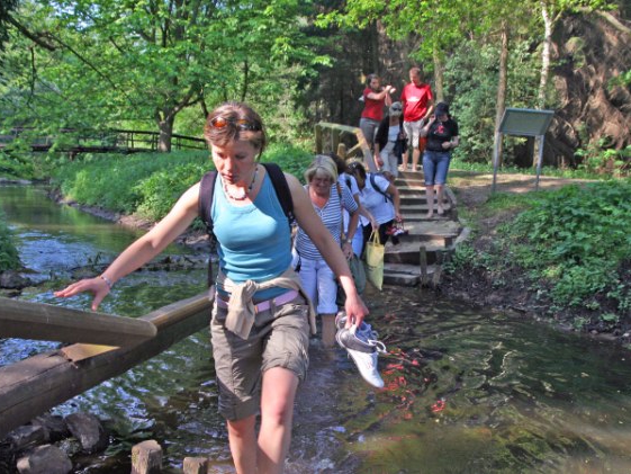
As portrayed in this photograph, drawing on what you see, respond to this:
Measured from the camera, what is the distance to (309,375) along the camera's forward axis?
6.12 metres

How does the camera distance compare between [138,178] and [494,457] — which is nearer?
[494,457]

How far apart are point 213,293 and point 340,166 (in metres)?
3.63

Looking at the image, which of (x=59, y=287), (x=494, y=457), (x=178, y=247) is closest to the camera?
(x=494, y=457)

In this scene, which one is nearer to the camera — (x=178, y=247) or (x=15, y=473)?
(x=15, y=473)

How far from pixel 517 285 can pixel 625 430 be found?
15.3ft

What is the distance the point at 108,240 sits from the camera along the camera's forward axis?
15.7m

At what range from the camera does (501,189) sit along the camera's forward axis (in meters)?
14.0

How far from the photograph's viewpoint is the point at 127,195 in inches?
855

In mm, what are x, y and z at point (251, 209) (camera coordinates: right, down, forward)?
(-314, -132, 2903)

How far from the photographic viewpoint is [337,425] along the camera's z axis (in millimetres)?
4956

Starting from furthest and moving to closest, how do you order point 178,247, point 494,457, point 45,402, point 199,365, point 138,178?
point 138,178, point 178,247, point 199,365, point 494,457, point 45,402

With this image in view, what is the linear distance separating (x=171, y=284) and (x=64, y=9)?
1178 centimetres

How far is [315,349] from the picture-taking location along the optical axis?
275 inches

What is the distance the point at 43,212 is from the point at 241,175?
22.3m

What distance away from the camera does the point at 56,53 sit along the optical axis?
14174mm

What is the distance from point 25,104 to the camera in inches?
517

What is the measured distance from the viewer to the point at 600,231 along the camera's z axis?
9.24 metres

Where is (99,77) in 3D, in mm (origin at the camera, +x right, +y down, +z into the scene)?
(-5473, -4048, 15052)

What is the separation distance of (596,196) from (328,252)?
337 inches

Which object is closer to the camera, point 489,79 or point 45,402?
point 45,402

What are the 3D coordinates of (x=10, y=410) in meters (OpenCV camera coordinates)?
(-1.75, 1.00, 3.42)

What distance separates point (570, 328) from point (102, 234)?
1292cm
